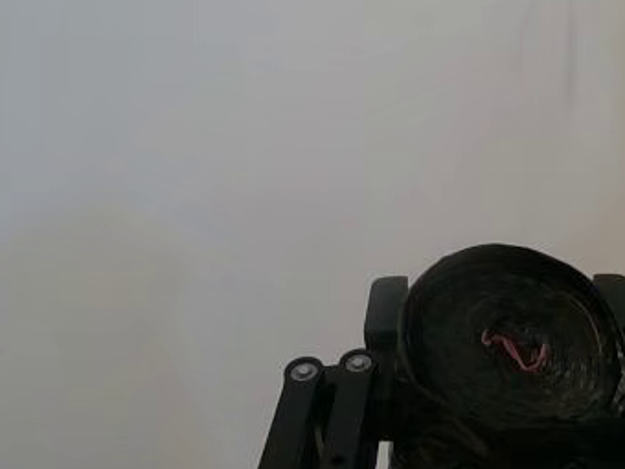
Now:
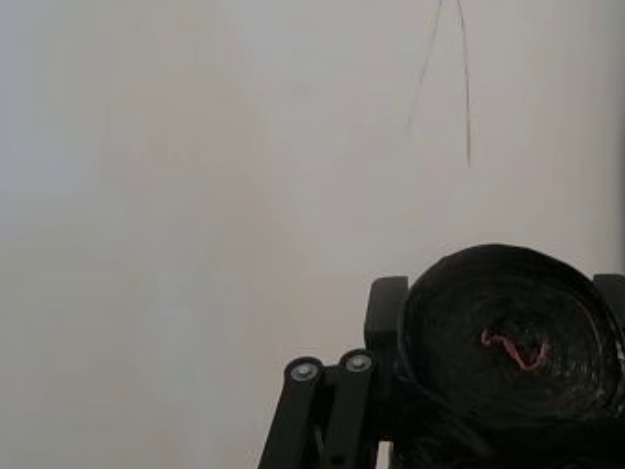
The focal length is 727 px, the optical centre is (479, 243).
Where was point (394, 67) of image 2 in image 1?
[504, 11]
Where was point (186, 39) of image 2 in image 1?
out of view
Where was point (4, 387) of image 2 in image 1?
[169, 253]
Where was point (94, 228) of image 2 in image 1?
[243, 130]
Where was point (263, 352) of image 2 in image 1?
[374, 260]
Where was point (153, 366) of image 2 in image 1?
[283, 257]
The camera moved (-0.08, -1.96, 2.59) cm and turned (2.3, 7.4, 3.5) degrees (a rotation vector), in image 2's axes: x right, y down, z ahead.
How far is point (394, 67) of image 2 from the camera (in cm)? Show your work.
In image 1: (504, 11)
Lens distortion: small
With the camera's turn undone = (504, 11) rotated by (-2.3, -7.4, -3.5) degrees = (397, 43)
Shift in y = 43 - 67 = -24 px
Pixels from centre = 43 - 243 = -200 px
Depth = (focal length * move down - pixels from centre * move ahead) / shift = (727 * (-1.96) - (-200) * 2.59) / (-24) = (-1424.92 - (-518)) / (-24) = -906.92 / (-24) = 37.8 cm
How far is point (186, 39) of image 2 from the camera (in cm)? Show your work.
In image 1: out of view, so can't triangulate
Depth by eye ~ 25.0 cm
